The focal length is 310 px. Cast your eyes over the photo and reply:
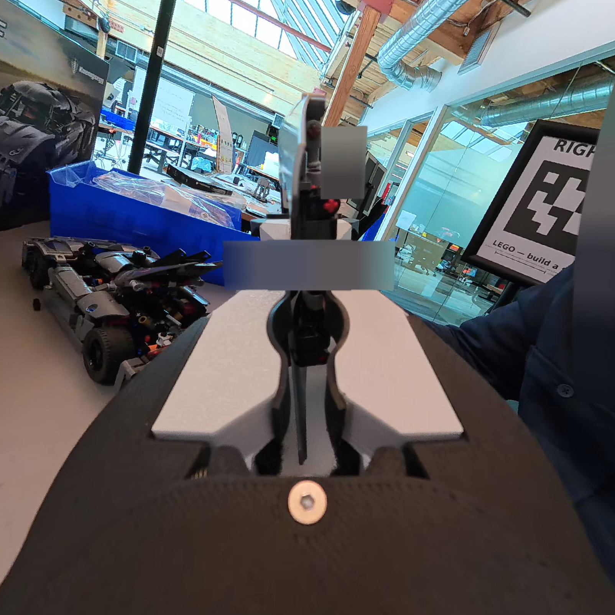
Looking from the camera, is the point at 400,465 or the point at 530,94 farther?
the point at 530,94

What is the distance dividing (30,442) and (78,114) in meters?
0.498

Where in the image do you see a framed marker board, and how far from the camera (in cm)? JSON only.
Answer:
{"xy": [539, 207], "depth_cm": 61.9}

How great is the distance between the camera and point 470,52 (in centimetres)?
343.7

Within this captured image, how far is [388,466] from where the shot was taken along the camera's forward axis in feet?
0.193

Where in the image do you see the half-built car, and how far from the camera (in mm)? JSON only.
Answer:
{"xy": [109, 302], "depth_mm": 274}

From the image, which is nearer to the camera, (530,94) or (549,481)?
(549,481)

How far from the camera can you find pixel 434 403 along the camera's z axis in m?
0.070

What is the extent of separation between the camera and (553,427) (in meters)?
0.338

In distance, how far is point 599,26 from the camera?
1972 mm

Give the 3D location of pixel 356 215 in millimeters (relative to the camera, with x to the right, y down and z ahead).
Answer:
(285, -540, 1763)

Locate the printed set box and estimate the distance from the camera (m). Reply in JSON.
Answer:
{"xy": [17, 127], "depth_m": 0.372}

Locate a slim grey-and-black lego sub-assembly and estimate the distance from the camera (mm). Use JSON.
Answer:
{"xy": [306, 175], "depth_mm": 133}

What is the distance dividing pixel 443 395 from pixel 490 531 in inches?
1.09

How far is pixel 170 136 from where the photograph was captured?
15.840ft

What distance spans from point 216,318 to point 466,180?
15.193ft

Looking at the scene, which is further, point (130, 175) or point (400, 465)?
point (130, 175)

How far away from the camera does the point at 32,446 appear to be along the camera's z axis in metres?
0.200

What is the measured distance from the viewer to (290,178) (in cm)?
15.5

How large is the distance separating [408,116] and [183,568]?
18.751 feet

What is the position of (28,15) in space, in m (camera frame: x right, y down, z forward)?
(-0.314, -0.329, 0.329)
